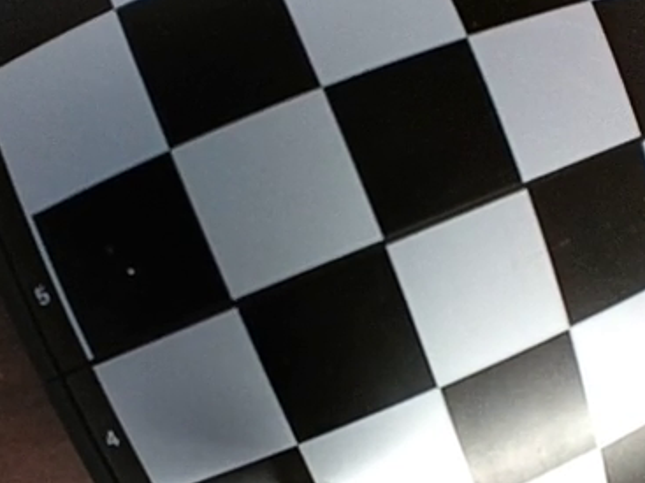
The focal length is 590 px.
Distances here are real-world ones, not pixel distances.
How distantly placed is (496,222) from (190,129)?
6.3cm

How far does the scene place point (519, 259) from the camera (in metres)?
0.118

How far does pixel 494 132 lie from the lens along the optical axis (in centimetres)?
11.5

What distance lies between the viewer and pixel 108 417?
0.114 metres

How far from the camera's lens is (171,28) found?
109mm

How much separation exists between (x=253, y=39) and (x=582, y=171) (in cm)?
7.3

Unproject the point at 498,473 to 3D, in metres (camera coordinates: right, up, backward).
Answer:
(0.040, -0.051, -0.121)

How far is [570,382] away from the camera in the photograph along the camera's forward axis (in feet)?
0.396

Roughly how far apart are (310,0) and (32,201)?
0.068 m

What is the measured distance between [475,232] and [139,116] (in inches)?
2.76

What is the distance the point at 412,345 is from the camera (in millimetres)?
117

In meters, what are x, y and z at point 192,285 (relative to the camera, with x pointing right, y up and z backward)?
(-0.025, -0.008, -0.113)

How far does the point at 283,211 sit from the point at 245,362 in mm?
31

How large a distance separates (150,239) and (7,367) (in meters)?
0.055

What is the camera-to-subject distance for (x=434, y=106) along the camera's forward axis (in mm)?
114

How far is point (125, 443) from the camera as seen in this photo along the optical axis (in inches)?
4.53

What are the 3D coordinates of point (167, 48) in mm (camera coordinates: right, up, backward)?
(-30, 38, -110)

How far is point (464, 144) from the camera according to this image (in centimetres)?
11.5
